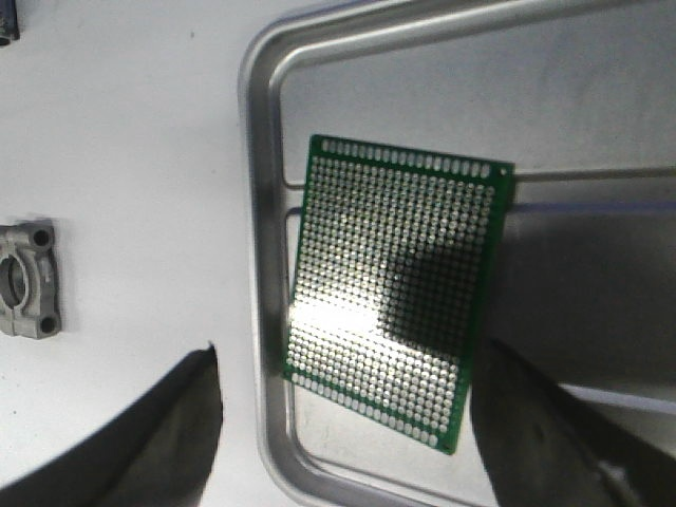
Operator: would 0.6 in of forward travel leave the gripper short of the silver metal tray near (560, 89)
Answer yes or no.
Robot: Yes.
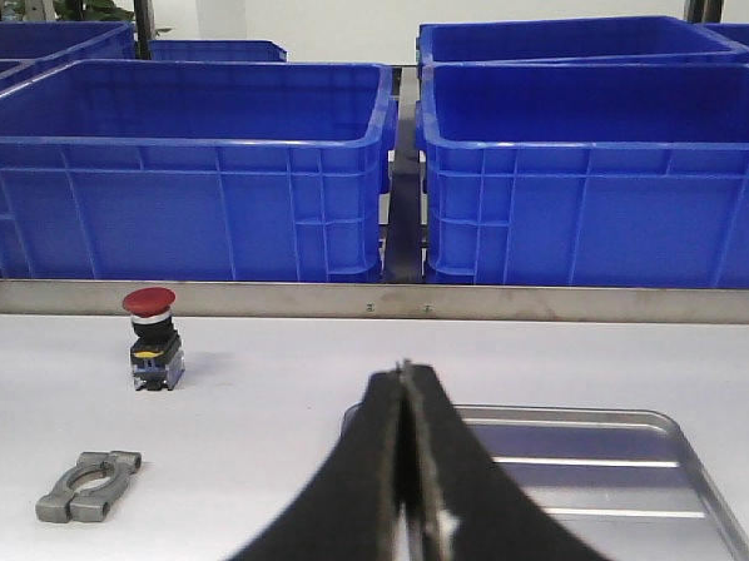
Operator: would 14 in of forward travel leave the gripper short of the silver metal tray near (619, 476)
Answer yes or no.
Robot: No.
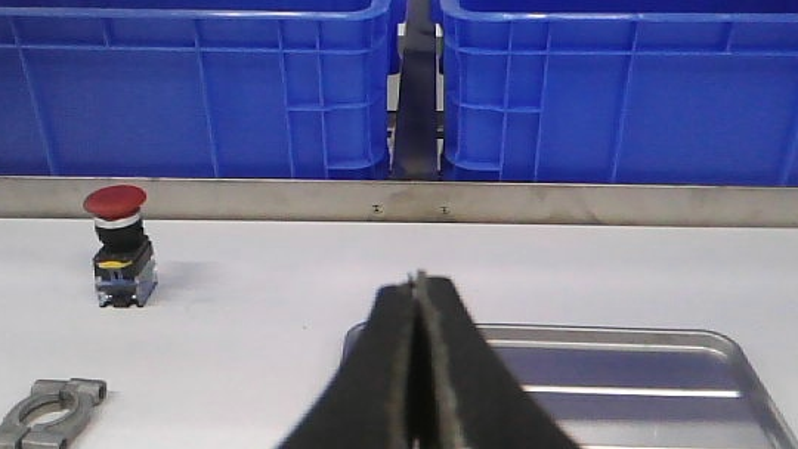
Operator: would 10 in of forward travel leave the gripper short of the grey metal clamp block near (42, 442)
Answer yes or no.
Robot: No.
